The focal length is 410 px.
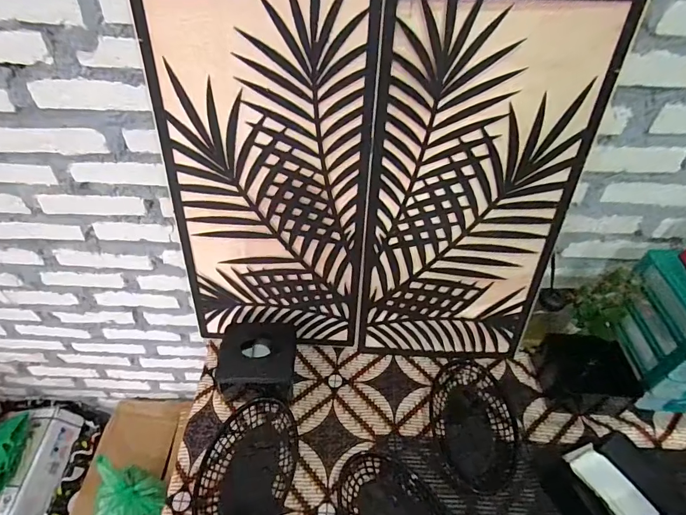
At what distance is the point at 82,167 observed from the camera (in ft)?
2.208

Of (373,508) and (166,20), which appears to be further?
(373,508)

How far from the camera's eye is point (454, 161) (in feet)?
1.950

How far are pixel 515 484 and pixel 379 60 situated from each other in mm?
640

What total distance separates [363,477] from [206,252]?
435 mm

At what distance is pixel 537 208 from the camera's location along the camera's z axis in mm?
637

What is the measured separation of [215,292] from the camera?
73.5cm

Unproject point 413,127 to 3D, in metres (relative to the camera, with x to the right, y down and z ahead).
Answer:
(0.097, -0.180, 0.566)

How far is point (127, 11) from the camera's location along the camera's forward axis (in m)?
0.500

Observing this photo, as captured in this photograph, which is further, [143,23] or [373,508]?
[373,508]

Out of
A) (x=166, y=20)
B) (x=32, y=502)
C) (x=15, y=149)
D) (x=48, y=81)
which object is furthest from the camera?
(x=32, y=502)

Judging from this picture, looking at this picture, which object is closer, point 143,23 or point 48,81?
point 143,23

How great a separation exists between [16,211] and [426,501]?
0.860 m

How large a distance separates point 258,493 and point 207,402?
18.0cm

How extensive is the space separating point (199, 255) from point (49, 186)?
29.1 centimetres

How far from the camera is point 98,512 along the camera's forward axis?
99.1 cm

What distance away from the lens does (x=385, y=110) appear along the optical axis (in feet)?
1.808

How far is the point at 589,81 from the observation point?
1.745 ft

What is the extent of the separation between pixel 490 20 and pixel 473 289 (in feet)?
1.348

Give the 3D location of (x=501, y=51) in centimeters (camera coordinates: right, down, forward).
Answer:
(19.8, -25.7, 51.6)

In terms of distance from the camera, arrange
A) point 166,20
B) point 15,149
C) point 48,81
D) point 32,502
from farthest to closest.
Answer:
1. point 32,502
2. point 15,149
3. point 48,81
4. point 166,20

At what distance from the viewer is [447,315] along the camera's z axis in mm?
750

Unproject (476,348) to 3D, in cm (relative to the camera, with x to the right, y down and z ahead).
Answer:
(25.4, 17.2, 78.9)
